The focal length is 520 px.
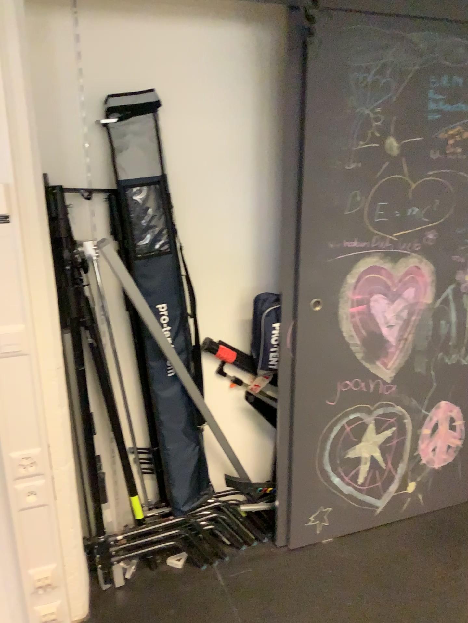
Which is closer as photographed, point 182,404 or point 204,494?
point 182,404

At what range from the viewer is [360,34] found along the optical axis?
5.45 ft

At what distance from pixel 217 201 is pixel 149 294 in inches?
18.6

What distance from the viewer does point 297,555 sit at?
2119 millimetres

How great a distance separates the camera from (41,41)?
1.63m

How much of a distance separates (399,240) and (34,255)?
1.28m

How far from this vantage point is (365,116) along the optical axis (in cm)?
175

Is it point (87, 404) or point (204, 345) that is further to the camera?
point (204, 345)

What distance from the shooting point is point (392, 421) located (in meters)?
2.16

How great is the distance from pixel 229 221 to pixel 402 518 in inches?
60.0

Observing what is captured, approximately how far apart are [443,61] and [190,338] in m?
1.34

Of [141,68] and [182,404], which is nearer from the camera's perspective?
[141,68]

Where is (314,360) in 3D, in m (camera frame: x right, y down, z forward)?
(0.31, 0.21, 1.94)

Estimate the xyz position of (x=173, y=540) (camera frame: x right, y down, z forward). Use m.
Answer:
(-0.24, 0.95, 2.08)

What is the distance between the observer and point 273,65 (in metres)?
1.90

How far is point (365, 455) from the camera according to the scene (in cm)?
216

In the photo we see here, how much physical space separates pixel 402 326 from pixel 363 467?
0.63 m

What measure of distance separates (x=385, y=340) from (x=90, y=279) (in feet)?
3.77

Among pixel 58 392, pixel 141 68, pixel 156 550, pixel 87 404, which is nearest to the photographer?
pixel 58 392

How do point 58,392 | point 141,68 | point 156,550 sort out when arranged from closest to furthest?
point 58,392 → point 141,68 → point 156,550

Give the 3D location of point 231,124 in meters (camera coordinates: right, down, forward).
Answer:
(-0.01, -0.67, 1.90)

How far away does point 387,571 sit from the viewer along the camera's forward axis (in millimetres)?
2025

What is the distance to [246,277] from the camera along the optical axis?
209 cm
